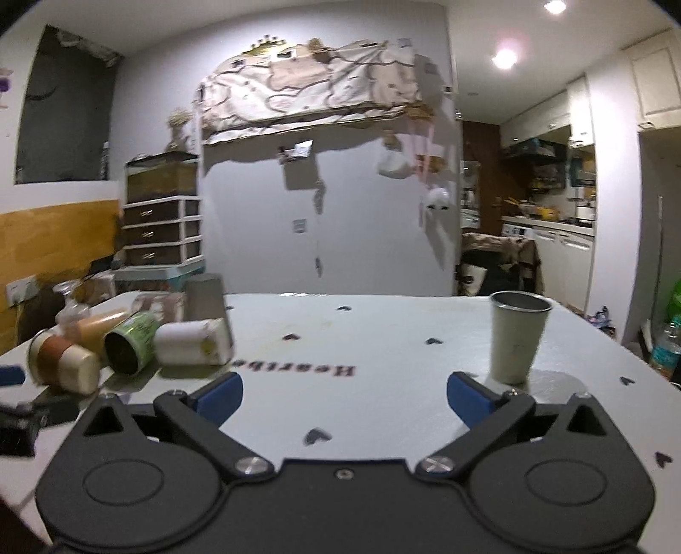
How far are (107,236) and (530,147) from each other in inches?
134.12

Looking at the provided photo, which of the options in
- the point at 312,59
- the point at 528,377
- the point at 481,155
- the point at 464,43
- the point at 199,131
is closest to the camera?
the point at 528,377

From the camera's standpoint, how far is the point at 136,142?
126.1cm

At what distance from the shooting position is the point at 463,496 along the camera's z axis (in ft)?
0.152

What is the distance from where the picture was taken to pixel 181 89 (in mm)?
1185

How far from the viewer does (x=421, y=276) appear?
53.78 inches

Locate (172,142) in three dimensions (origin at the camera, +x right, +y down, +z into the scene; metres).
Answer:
(-0.810, -0.710, 1.180)

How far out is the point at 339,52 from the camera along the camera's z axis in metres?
1.101

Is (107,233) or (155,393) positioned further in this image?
(107,233)

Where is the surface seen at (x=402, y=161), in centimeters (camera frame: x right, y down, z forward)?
(22.8, -56.3, 123.5)

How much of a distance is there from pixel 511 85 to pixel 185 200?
2452mm

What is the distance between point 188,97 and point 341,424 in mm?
1618

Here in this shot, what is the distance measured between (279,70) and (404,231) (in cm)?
93.2

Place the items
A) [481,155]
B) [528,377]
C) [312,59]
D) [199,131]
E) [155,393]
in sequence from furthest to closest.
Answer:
[481,155], [199,131], [312,59], [528,377], [155,393]

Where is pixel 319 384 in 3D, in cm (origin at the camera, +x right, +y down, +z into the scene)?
(-3.6, 11.2, 39.0)

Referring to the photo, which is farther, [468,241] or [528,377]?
[468,241]

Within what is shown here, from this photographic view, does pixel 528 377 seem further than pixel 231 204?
No

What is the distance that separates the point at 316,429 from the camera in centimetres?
30.4

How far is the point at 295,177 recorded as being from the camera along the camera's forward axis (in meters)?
1.295

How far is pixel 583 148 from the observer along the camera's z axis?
1602mm

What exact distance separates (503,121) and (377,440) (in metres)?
3.673

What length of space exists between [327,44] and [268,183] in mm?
726

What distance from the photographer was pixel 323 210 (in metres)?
1.330
